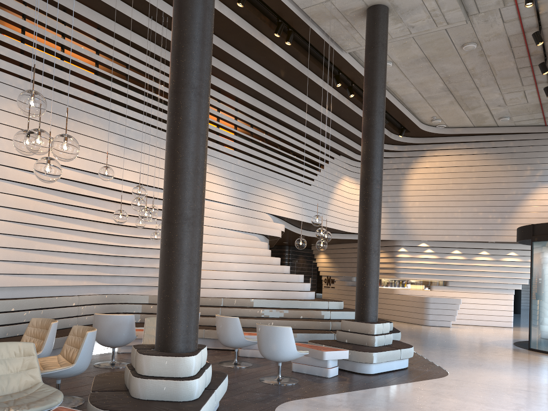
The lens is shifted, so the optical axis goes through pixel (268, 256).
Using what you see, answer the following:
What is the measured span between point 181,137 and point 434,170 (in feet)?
41.4

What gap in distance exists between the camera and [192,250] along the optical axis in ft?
13.5

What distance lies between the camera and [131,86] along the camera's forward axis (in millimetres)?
8071

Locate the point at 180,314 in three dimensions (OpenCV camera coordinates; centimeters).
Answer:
(-76, 50, 406)

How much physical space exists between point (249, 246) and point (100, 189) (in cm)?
378

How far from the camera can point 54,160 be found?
3.02 m

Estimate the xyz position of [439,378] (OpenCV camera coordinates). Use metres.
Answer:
(2.50, 1.79, 6.90)

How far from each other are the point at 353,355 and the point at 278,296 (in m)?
3.09

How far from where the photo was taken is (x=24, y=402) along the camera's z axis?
3632 millimetres

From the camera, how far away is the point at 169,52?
862cm

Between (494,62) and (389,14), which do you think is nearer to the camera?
(389,14)

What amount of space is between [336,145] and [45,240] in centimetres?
933

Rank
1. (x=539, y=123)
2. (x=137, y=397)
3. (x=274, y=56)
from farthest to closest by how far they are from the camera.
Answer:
(x=539, y=123) > (x=274, y=56) > (x=137, y=397)

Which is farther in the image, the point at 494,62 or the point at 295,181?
the point at 295,181

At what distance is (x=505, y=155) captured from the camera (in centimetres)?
1431

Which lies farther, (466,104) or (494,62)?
(466,104)

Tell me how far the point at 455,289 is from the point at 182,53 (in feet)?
45.8

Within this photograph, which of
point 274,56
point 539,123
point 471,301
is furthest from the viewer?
point 471,301

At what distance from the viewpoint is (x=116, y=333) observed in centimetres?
662

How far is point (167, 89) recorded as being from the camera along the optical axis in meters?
8.73

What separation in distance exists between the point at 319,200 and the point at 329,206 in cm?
62

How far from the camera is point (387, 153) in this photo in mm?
15435

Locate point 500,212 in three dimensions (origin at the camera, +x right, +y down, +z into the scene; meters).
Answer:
(7.03, -1.33, 14.29)
